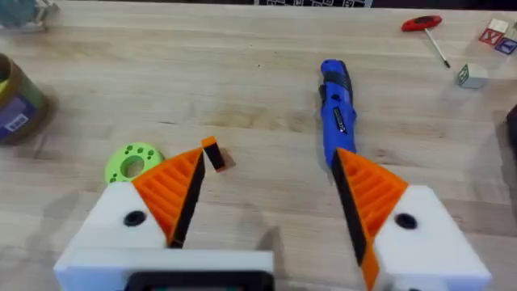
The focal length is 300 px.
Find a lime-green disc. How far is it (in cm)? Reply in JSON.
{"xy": [131, 162], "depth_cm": 48.5}
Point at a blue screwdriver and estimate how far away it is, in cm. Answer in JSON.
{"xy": [338, 109], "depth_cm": 46.4}
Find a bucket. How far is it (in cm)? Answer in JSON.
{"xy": [16, 100], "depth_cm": 48.2}
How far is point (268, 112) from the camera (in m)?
0.52
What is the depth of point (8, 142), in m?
0.52
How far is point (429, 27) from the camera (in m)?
0.59
